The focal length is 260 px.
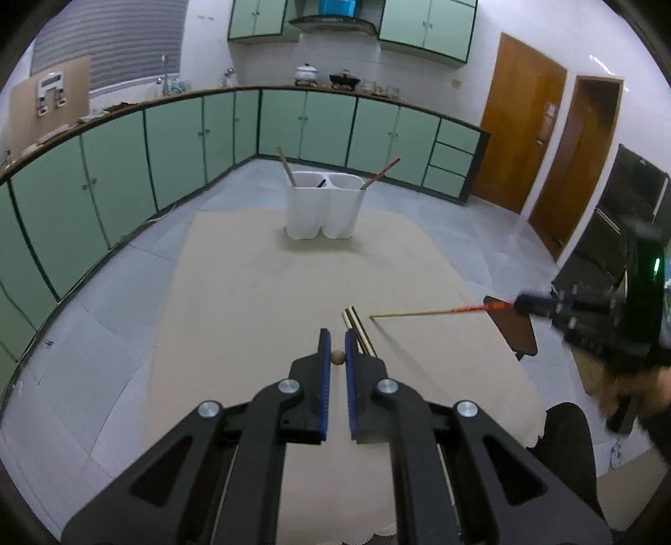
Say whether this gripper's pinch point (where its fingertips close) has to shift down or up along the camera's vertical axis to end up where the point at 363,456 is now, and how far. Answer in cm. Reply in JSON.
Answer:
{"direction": "down", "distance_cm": 17.0}

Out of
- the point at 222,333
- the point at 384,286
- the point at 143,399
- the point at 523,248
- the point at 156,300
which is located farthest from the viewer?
the point at 523,248

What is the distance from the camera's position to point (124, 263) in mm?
1050

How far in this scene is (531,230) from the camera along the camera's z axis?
226.5cm

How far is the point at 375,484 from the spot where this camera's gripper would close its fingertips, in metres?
0.217

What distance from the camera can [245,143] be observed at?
81.39 inches

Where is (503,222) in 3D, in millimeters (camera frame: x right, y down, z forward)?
(1689, -533, 2182)

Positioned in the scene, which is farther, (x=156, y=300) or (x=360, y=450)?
(x=156, y=300)

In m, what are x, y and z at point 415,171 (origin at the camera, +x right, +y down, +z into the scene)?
(0.726, -0.947, 2.144)

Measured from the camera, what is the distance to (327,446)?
244mm

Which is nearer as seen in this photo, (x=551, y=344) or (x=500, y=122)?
(x=551, y=344)

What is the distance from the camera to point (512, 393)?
0.311 meters

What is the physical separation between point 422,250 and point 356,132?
1919 millimetres

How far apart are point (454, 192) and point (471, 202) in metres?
0.404

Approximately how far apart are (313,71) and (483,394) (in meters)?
2.725

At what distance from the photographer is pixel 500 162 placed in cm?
226.3

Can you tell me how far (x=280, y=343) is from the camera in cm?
33.9

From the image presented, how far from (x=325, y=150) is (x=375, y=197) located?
28.80 inches

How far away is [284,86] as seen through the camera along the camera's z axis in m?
1.880

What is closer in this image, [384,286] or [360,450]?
[360,450]

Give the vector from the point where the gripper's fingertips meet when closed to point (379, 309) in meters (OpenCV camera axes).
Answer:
(0.070, 0.020, 0.282)

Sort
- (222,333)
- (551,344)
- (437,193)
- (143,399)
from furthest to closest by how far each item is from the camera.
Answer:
(437,193), (551,344), (143,399), (222,333)

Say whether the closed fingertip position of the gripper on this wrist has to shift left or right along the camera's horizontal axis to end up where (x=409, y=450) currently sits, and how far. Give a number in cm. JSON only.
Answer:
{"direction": "right", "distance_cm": 1.9}

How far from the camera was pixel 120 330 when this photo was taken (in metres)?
0.778

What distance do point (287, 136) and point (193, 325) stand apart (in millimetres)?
2357

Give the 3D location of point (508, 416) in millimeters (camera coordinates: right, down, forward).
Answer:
(258, 212, 280)

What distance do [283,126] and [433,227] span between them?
1.664 meters
